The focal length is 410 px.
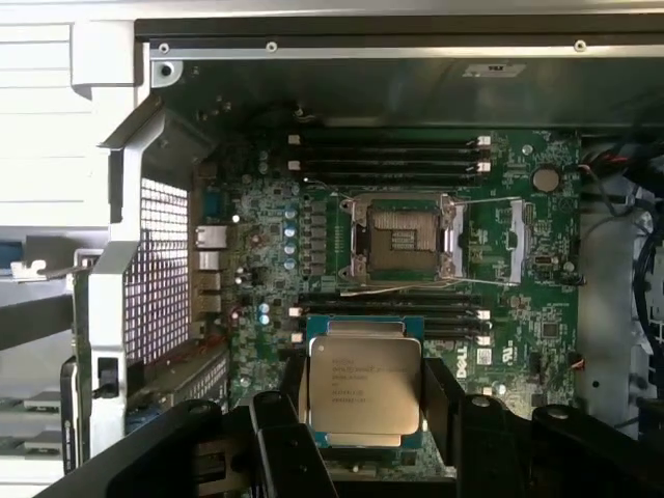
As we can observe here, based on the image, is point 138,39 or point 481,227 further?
point 481,227

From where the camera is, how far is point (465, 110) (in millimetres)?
295

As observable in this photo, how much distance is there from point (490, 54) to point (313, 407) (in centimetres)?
16.9

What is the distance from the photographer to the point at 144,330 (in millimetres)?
224

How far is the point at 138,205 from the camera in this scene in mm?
208

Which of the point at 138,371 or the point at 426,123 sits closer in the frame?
the point at 138,371

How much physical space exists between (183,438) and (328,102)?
241 mm

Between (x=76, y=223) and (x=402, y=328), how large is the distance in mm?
343

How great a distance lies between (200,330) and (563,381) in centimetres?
30.0

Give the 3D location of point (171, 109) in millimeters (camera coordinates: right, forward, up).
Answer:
(-84, 215, 76)

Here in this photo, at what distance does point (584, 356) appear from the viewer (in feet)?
1.108

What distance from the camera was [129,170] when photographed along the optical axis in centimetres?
20.7

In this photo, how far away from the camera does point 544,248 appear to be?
1.099 ft

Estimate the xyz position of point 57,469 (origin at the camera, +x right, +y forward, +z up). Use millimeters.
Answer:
(-235, 347, -185)

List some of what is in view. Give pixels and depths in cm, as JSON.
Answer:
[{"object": "cpu", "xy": [366, 386], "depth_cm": 13.9}]

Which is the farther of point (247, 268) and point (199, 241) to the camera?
point (247, 268)

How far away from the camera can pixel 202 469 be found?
9.2cm

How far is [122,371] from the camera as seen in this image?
19.6 cm
